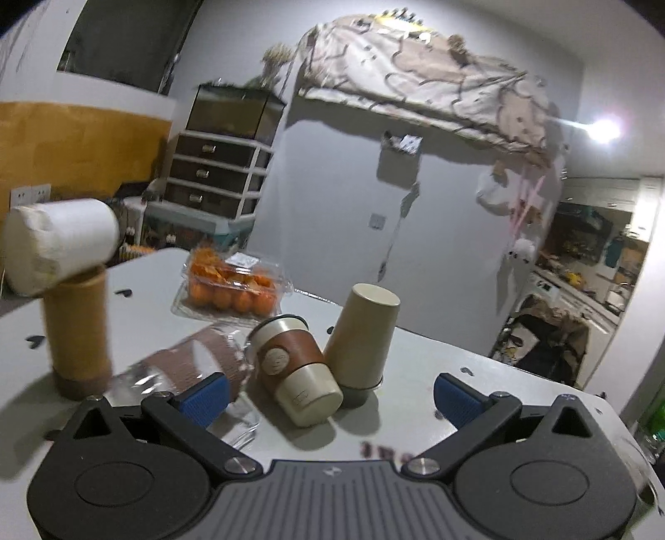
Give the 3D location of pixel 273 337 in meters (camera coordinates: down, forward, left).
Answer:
(0.036, 0.316, 0.060)

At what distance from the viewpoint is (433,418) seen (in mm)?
373

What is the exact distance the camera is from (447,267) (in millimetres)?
1123

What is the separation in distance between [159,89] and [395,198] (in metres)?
1.168

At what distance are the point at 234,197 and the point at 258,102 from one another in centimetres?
34.7

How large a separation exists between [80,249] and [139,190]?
1.155 meters

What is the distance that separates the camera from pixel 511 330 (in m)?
1.146

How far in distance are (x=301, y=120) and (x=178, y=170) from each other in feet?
1.630

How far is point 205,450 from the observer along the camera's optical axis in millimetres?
65

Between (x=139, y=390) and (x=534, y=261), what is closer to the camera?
(x=139, y=390)

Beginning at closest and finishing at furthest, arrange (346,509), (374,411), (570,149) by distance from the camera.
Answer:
(346,509), (374,411), (570,149)

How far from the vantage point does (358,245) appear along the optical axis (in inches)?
45.75

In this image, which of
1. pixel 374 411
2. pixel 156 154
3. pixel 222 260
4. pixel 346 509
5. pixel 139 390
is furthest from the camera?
pixel 156 154

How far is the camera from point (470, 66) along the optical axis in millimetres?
820

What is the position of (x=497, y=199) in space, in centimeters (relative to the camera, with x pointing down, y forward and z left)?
(-38.7, 99.5, -62.2)

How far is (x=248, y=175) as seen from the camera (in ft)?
3.115

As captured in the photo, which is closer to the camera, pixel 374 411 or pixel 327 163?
pixel 374 411

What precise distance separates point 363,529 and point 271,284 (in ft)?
1.518

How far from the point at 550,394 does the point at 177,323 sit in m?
0.719

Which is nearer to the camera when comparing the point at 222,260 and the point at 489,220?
the point at 222,260

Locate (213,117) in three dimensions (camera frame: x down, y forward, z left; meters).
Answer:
(-0.664, 0.906, 0.423)

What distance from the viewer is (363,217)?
1124mm

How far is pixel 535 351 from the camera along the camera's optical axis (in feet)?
3.563
